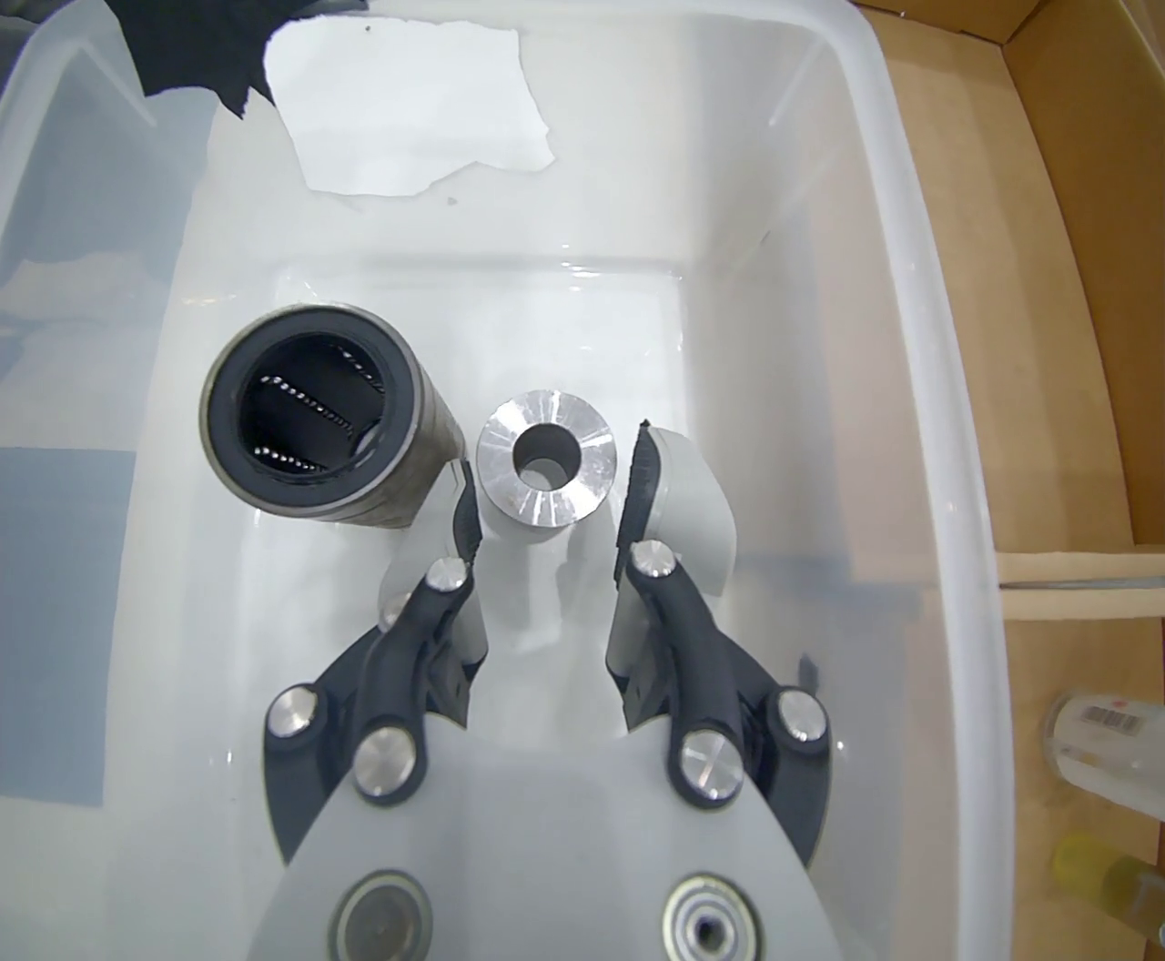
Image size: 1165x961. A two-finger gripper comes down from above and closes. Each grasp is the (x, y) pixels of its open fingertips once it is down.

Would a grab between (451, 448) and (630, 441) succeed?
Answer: No

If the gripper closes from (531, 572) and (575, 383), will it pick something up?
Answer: Yes

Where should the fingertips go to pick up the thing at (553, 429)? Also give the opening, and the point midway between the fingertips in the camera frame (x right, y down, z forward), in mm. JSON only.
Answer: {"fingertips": [[521, 572], [563, 379]], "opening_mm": 68, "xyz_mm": [-9, 4, 147]}

